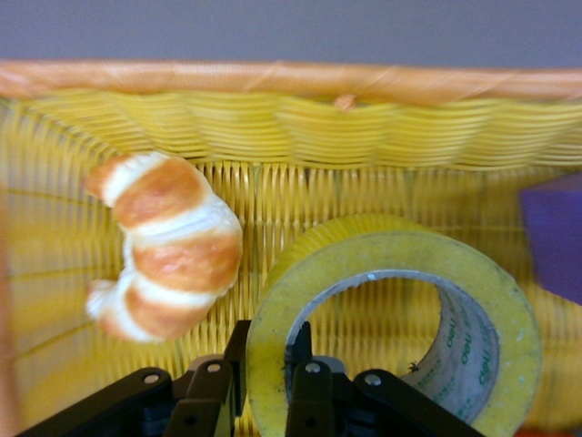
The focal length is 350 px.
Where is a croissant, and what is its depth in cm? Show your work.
Location: (167, 241)
Opposite edges: (163, 341), (165, 155)
Span in pixels = √((165 − 163)² + (341 − 155)²) = 186 px
True span ≈ 9.4 cm
Depth = focal length × true span ÷ span in pixels = 350 × 9.4 ÷ 186 = 17.7 cm
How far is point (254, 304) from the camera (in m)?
0.214
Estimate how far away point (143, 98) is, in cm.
15.1
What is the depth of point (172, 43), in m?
0.197
